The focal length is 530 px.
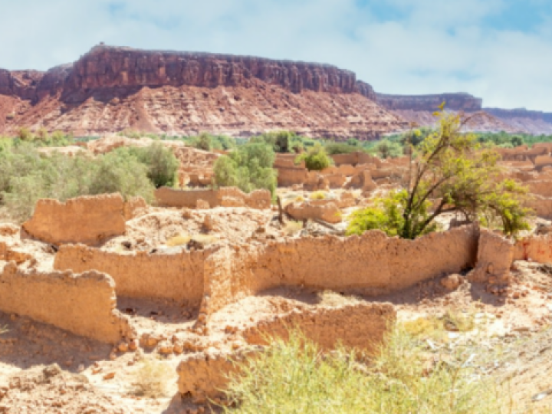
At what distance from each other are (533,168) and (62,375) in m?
33.2

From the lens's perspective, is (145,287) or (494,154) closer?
(145,287)

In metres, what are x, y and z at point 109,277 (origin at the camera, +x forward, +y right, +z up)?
(7.89, -2.48, -1.06)

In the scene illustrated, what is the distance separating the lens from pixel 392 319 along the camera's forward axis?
286 inches

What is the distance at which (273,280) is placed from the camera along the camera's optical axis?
10.3 meters

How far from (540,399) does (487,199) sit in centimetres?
871

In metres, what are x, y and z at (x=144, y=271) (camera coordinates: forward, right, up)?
(9.60, -2.38, -1.17)

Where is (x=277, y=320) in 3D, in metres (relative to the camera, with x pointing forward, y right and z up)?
(7.32, 0.03, -1.57)

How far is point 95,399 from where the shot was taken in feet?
18.9

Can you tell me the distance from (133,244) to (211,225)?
2284 mm

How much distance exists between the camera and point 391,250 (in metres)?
10.6

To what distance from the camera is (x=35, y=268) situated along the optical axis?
9.32m

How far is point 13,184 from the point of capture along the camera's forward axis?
68.8 ft

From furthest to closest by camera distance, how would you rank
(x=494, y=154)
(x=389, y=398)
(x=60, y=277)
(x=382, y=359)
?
(x=494, y=154), (x=60, y=277), (x=382, y=359), (x=389, y=398)

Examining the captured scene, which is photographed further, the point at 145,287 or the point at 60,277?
the point at 145,287

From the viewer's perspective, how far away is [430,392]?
375cm

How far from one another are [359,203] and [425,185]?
1273cm

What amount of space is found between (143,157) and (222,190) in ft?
34.7

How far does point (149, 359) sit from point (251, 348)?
2.30 metres

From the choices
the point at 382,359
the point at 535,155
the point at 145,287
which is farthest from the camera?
the point at 535,155

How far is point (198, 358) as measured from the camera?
5971mm

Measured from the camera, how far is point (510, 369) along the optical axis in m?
6.16

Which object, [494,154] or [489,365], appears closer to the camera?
[489,365]
